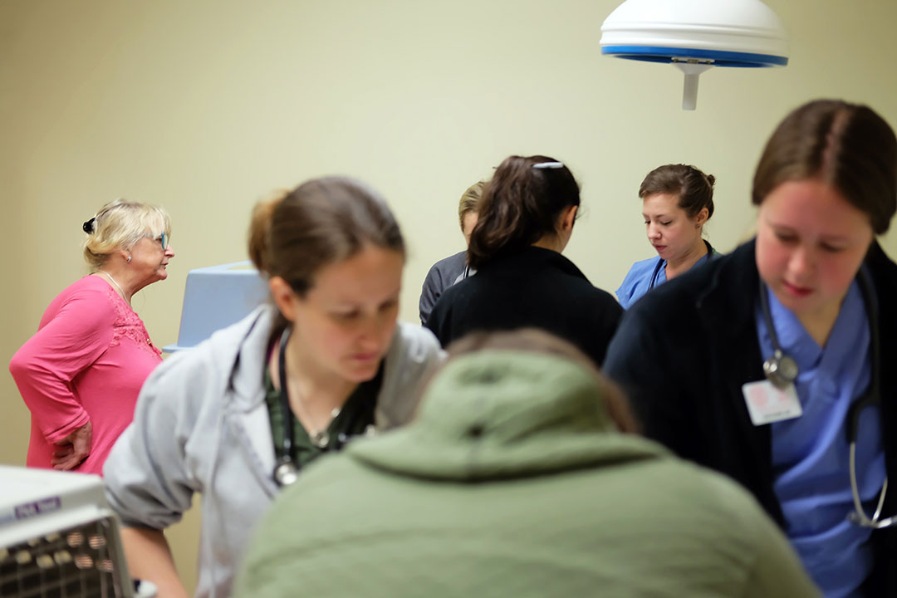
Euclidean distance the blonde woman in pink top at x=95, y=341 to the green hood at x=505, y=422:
2.90 metres.
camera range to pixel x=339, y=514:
1.55 metres.
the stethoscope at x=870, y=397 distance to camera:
2.41 metres.
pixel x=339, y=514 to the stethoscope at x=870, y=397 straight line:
1.23 metres.
